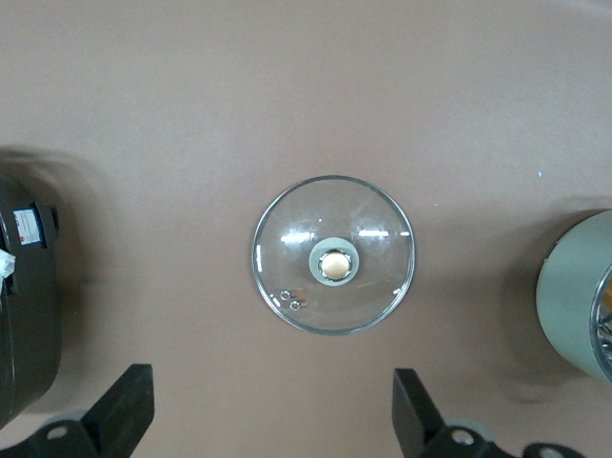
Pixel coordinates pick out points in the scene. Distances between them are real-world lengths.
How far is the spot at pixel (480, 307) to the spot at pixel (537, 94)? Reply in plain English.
It comes to 320 millimeters.
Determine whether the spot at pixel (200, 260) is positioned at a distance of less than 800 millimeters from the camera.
Yes.
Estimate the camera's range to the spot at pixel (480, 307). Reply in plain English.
It's about 618 millimeters away.
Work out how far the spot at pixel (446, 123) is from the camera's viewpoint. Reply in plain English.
590 millimeters or so.
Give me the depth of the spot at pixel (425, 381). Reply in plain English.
I'd estimate 632 millimeters.
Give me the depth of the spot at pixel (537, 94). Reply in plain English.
Looks like 585 millimeters.
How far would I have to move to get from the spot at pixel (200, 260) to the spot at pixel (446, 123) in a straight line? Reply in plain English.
Approximately 412 millimeters.
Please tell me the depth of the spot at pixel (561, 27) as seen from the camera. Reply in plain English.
576 millimeters.
